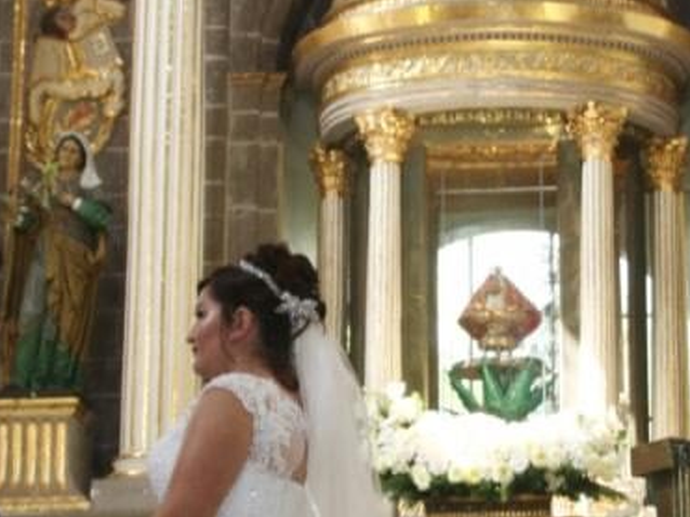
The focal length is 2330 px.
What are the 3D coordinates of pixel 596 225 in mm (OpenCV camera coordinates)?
(1261, -164, 11708)

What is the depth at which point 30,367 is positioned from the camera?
11.8 metres

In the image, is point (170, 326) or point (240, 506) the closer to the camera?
point (240, 506)

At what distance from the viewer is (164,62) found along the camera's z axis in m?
11.6

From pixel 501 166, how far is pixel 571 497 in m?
3.60

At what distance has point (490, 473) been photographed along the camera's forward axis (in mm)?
8784

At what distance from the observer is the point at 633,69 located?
1194 cm

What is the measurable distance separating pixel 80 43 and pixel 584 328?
10.7 feet

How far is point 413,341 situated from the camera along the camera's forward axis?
1208 cm

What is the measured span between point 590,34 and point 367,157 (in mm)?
1385

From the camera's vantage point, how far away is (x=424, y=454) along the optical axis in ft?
29.2

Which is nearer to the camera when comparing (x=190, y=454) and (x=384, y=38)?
(x=190, y=454)

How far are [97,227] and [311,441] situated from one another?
22.9 ft

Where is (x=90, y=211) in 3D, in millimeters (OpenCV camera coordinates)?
(-1310, -244, 12021)

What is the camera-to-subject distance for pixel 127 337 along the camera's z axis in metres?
11.4

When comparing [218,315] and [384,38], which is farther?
[384,38]

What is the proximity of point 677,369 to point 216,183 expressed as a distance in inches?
105

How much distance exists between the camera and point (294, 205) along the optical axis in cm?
1301

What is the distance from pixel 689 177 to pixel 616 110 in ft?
4.06

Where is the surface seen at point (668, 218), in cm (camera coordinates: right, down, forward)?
(171, -21, 1229)

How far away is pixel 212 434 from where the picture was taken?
492cm
